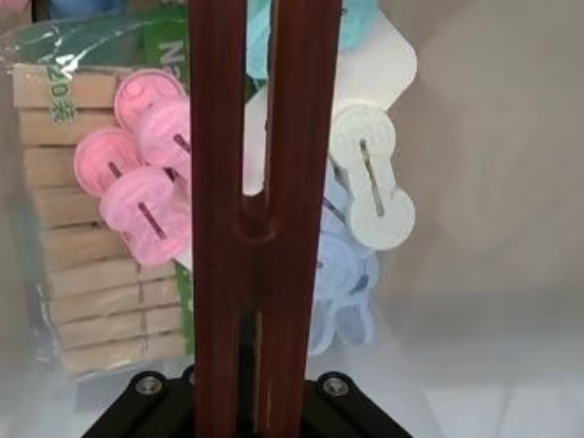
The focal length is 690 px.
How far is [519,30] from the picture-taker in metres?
0.346

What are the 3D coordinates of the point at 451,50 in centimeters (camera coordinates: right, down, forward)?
(7.4, -8.0, 34.4)

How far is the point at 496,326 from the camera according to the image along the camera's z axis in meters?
0.439

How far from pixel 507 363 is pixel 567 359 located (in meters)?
0.040

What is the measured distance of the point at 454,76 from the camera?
0.352 m

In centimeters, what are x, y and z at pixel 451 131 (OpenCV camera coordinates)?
(7.9, -4.4, 36.7)

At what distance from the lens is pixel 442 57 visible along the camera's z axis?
13.61 inches

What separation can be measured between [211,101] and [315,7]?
18 mm

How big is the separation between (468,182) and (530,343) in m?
0.129

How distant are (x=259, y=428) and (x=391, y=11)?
244 millimetres

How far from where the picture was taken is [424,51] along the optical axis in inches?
13.48

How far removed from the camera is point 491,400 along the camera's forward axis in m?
0.461

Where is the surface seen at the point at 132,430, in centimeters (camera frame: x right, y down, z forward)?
(-3.2, 4.3, 13.6)

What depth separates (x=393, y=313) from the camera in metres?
0.422

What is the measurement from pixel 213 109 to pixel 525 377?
0.411 metres

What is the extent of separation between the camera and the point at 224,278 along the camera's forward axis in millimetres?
112

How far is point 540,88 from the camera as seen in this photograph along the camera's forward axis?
0.364 metres

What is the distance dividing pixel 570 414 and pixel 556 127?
20.4 cm
